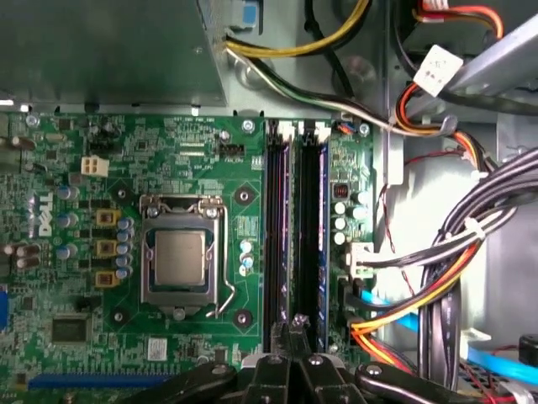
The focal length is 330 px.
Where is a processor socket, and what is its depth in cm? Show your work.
Location: (181, 262)
Edge pixels: (179, 230), (179, 286)
Apparent size = 286 - 230 = 56 px
Real size ≈ 3.4 cm
Depth = focal length * real size / apparent size = 330 * 3.4 / 56 = 20.0 cm
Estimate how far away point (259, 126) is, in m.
0.208
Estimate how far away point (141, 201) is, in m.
0.202
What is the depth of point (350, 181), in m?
0.208
